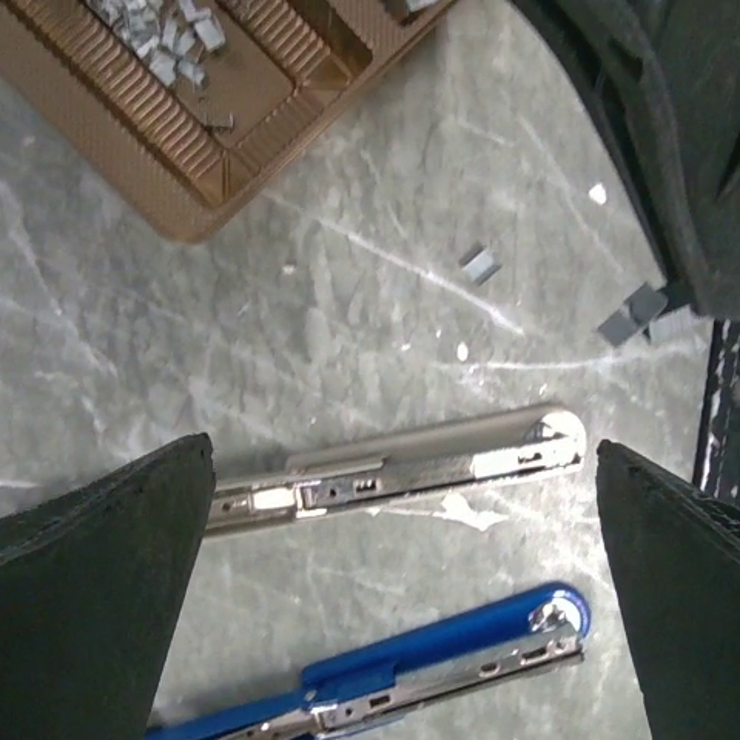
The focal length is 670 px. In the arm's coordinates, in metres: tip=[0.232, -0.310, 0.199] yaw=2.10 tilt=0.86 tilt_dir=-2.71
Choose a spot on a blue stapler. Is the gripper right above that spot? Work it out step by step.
Blue stapler: at (509, 640)
Where the gripper would land: (373, 395)
Offset right in the picture ≈ 0.071 m
Offset up in the picture ≈ -0.125 m
Picture right, in the arm's axes = (cos(yaw), sin(yaw)) = (cos(2.10), sin(2.10)) = (-0.505, 0.863)
Picture up, in the arm's axes = (-sin(yaw), cos(yaw)) = (-0.863, -0.505)
Move = offset right × picture right + offset up × picture up = 0.071 × (-0.505, 0.863) + (-0.125) × (-0.863, -0.505) = (0.072, 0.124) m
Target = tip + move = (0.232, -0.310) + (0.072, 0.124) = (0.304, -0.186) m
Distance to move = √(0.072² + 0.124²) = 0.143 m
Lined up (within 0.02 m)? 0.143 ≥ 0.02, so no
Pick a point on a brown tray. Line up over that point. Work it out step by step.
Brown tray: at (309, 50)
Where the gripper would land: (373, 395)
Offset right in the picture ≈ -0.031 m
Offset up in the picture ≈ 0.162 m
Picture right, in the arm's axes = (cos(yaw), sin(yaw)) = (cos(2.10), sin(2.10)) = (-0.505, 0.863)
Picture up, in the arm's axes = (-sin(yaw), cos(yaw)) = (-0.863, -0.505)
Move = offset right × picture right + offset up × picture up = -0.031 × (-0.505, 0.863) + 0.162 × (-0.863, -0.505) = (-0.124, -0.109) m
Target = tip + move = (0.232, -0.310) + (-0.124, -0.109) = (0.108, -0.419) m
Distance to move = √((-0.124)² + (-0.109)²) = 0.165 m
Lined up before moving (within 0.02 m)? 0.165 ≥ 0.02, so no
